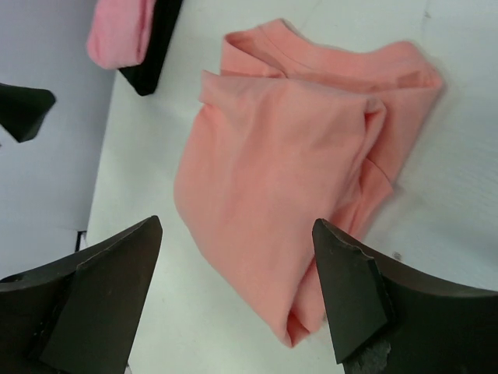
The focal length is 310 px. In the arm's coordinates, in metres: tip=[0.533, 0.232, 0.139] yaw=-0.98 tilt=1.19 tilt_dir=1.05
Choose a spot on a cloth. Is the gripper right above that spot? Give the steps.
Cloth: at (305, 130)
Spot straight below the gripper: (359, 224)
Gap right in the picture ≈ -0.016 m
Gap up in the picture ≈ 0.067 m
Picture right, in the arm's axes = (cos(yaw), sin(yaw)) = (cos(-0.98), sin(-0.98)) = (0.557, -0.830)
Picture up, in the arm's axes = (-sin(yaw), cos(yaw)) = (0.830, 0.557)
Move = gap right × picture right + gap up × picture up = -0.016 × (0.557, -0.830) + 0.067 × (0.830, 0.557) = (0.047, 0.051) m
New position = tip + move = (0.533, 0.232) + (0.047, 0.051) = (0.580, 0.283) m
Length of the move = √(0.047² + 0.051²) = 0.069 m
Lined up (within 0.02 m)? 0.069 ≥ 0.02, so no
